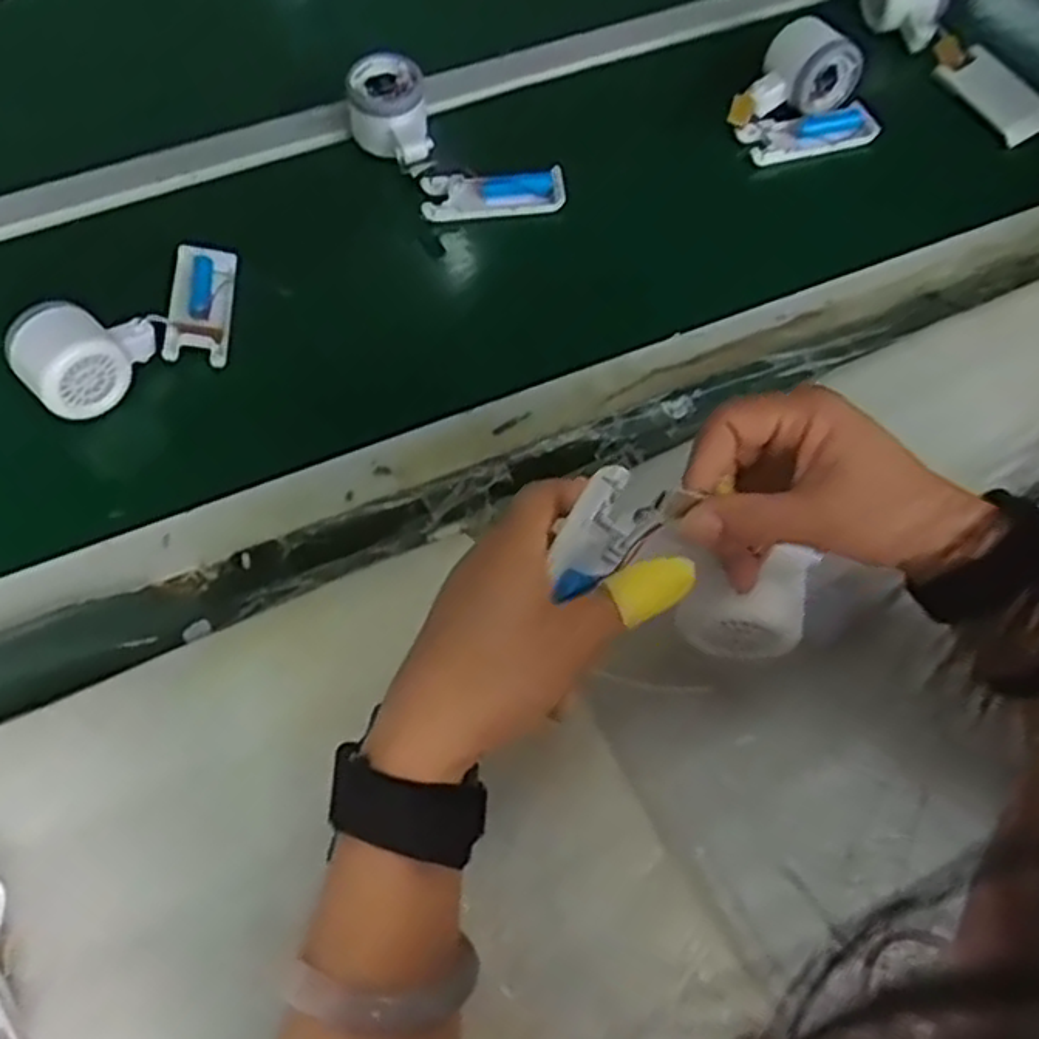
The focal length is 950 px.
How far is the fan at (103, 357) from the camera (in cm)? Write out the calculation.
Endpoints: (4, 357), (237, 263)
True span ≈ 16.6 cm
Span in pixels = √((237 - 4)² + (357 - 263)²) = 251 px
Depth = focal length · true span / span in pixels = 950 · 16.6 / 251 = 62.8 cm
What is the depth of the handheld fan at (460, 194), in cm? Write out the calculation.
Endpoints: (352, 65), (558, 211)
True span ≈ 19.0 cm
Span in pixels = √((558 - 352)² + (211 - 65)²) = 252 px
Depth = focal length · true span / span in pixels = 950 · 19.0 / 252 = 71.6 cm
